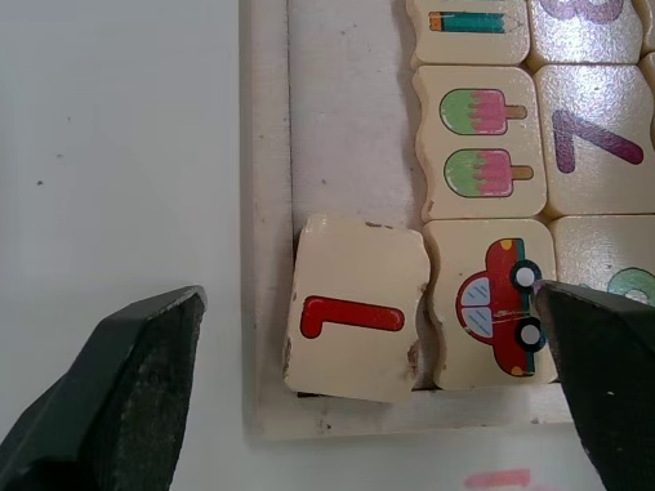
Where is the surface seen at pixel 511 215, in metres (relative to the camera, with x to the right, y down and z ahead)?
(0.040, -0.006, 0.110)

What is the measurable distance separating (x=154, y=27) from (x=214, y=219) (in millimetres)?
47

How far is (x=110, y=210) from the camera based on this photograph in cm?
10.7

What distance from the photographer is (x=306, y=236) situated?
10.5 centimetres

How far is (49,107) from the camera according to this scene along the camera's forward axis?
109mm

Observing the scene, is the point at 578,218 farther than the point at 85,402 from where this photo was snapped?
Yes

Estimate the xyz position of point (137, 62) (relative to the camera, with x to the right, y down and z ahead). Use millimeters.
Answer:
(-42, -41, 113)

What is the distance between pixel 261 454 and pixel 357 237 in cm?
4.8

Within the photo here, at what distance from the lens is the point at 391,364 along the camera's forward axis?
102 millimetres

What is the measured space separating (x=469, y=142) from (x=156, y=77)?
71 mm

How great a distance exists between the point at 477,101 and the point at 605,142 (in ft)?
0.101

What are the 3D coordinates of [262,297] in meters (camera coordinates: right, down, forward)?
(-0.014, 0.011, 0.106)

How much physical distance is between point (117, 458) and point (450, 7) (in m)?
0.112

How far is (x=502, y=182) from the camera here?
111mm

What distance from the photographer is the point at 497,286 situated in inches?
4.23

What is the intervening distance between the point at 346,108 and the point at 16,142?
2.82 inches

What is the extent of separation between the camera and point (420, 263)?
0.106 metres

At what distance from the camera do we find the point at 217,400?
103mm

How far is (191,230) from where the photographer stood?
0.108m

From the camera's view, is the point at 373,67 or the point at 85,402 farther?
the point at 373,67
